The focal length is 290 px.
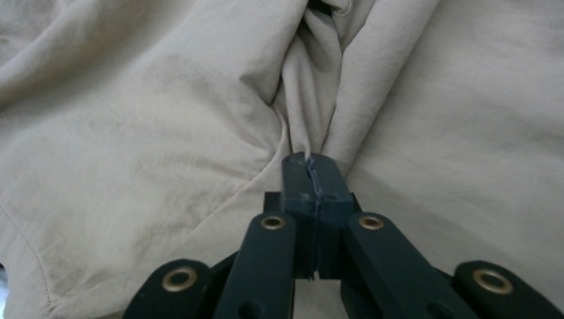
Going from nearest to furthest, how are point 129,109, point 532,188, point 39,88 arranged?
point 532,188, point 129,109, point 39,88

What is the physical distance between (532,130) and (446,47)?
4.3 centimetres

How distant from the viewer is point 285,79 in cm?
12.3

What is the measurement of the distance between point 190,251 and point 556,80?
0.15m

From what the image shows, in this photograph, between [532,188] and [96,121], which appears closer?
[532,188]

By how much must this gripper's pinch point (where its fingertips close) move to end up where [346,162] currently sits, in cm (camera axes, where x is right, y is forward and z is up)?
(1.6, -0.3, 0.5)

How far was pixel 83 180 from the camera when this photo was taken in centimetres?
16.6

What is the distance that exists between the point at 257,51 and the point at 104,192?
0.374ft

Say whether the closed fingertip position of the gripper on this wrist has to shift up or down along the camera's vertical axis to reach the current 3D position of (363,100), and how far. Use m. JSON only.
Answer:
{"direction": "up", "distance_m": 0.028}

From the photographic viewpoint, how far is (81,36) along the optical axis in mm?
180

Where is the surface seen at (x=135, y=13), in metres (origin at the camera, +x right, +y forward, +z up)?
(-0.092, 0.179, 0.091)

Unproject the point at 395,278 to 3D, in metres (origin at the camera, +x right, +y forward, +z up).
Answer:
(0.021, 0.054, -0.022)

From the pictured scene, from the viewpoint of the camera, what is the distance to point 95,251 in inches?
5.66

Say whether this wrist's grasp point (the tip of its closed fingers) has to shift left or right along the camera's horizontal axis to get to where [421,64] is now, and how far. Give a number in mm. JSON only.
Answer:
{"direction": "right", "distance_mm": 42}

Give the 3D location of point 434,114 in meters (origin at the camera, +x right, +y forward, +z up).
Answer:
(0.052, 0.098, 0.015)

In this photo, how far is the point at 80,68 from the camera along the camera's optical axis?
19.0 cm

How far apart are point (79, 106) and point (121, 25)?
59 millimetres

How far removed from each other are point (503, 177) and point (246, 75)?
0.354 ft

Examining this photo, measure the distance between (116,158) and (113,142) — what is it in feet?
0.04

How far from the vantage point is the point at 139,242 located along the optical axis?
0.434 ft

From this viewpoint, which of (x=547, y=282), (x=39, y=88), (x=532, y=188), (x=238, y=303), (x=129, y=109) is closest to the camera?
(x=238, y=303)

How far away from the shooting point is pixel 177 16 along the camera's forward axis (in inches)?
7.00

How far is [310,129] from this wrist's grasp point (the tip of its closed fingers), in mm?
19

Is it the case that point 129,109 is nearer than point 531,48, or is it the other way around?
point 531,48

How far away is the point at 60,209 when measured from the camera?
0.540ft

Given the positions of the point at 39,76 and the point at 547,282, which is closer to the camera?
the point at 547,282

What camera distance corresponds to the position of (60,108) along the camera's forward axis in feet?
0.63
